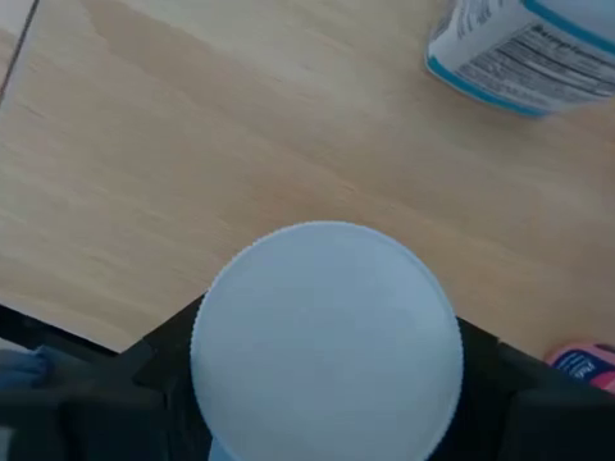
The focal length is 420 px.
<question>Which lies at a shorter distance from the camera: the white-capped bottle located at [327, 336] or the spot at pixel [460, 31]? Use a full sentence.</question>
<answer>Checking the white-capped bottle located at [327, 336] against the spot at pixel [460, 31], the one with less depth is the white-capped bottle located at [327, 336].</answer>
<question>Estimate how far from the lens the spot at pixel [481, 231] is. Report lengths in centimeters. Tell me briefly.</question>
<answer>The depth of the spot at pixel [481, 231] is 15.1 cm.</answer>
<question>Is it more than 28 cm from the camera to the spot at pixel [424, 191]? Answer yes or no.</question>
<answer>no</answer>
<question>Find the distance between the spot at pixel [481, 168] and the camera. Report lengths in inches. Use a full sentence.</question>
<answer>In camera coordinates, the spot at pixel [481, 168] has a depth of 5.8 in.</answer>
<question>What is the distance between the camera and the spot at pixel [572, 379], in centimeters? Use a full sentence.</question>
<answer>In camera coordinates, the spot at pixel [572, 379] has a depth of 6.3 cm.</answer>
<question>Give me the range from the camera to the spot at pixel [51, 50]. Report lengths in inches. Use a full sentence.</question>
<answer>From the viewpoint of this photo, the spot at pixel [51, 50] is 5.1 in away.</answer>
